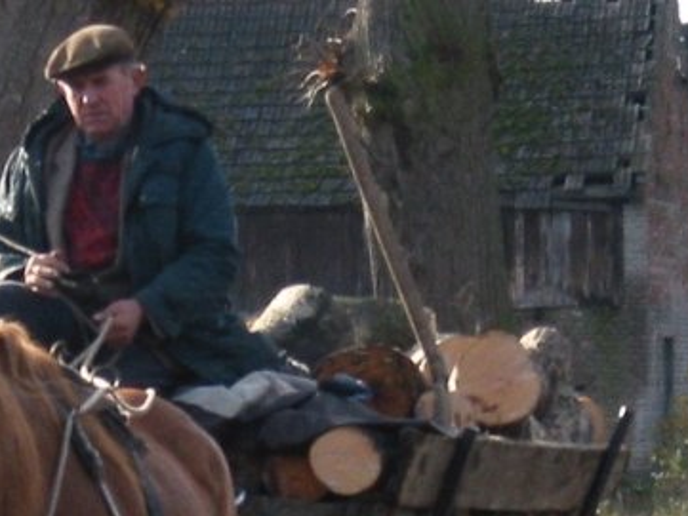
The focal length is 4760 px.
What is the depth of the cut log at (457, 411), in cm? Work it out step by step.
Endpoints: (415, 405), (474, 417)
Physical size ≈ 18.5 cm
Size in the image = sqrt((474 - 415)^2 + (417 - 405)^2) = 60 px
Distance from the camera = focal length * physical size / size in the image = 4760 * 18.5 / 60 = 1467.7 cm
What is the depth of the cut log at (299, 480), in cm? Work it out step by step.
Endpoints: (265, 461), (326, 496)
Physical size ≈ 18.4 cm
Size in the image = sqrt((326 - 265)^2 + (496 - 461)^2) = 70 px
Distance from the camera = focal length * physical size / size in the image = 4760 * 18.4 / 70 = 1251.2 cm
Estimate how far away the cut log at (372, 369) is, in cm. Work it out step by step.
Endpoints: (318, 363), (412, 417)
Physical size ≈ 33.4 cm
Size in the image = sqrt((412 - 318)^2 + (417 - 363)^2) = 108 px
Distance from the camera = focal length * physical size / size in the image = 4760 * 33.4 / 108 = 1472.1 cm
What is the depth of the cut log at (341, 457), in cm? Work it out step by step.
Endpoints: (307, 461), (384, 461)
Physical size ≈ 19.6 cm
Size in the image = 384 - 307 = 77 px
Distance from the camera = focal length * physical size / size in the image = 4760 * 19.6 / 77 = 1211.6 cm
